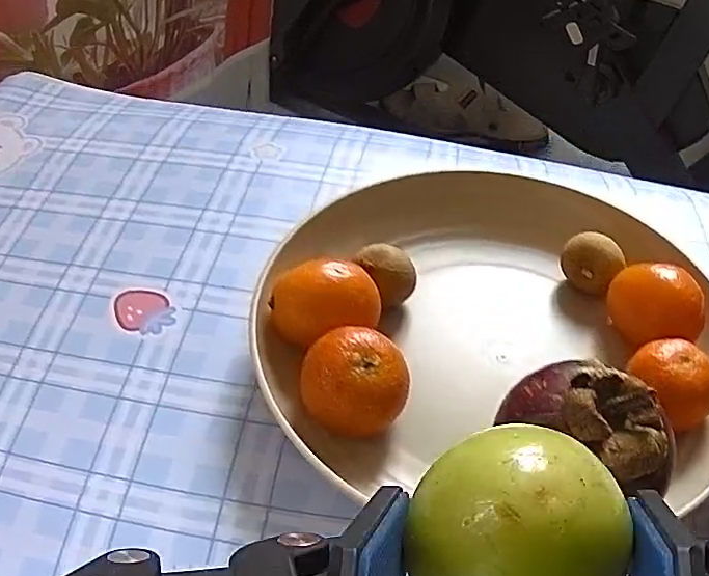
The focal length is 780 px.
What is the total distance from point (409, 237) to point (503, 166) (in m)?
0.10

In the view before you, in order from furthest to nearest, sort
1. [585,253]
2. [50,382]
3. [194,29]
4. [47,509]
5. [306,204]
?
[194,29] > [306,204] > [585,253] > [50,382] > [47,509]

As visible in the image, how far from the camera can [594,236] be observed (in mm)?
323

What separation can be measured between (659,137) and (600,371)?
844 millimetres

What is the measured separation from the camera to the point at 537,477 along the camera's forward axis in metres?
0.12

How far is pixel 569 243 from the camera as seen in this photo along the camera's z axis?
0.33m

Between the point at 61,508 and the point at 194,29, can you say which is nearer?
the point at 61,508

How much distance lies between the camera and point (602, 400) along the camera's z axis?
0.22 metres

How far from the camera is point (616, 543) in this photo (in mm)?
119

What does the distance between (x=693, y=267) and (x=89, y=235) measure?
0.28 m

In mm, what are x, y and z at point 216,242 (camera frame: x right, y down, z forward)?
(-64, -21, 353)

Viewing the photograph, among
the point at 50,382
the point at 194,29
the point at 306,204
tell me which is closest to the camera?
the point at 50,382

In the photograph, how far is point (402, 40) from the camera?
1.12 m

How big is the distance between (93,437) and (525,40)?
915 millimetres

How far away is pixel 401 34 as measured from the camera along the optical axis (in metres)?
1.11

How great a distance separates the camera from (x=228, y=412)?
0.933ft

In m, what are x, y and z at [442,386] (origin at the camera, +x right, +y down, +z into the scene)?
(0.033, 0.037, 0.289)

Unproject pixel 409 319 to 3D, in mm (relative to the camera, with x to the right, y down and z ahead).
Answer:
(22, 13, 313)

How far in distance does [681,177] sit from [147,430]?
35.41 inches

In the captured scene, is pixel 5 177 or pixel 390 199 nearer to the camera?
pixel 390 199

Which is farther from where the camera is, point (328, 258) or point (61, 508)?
point (328, 258)

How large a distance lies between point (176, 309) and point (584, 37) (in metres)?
0.60

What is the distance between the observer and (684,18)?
2.803ft
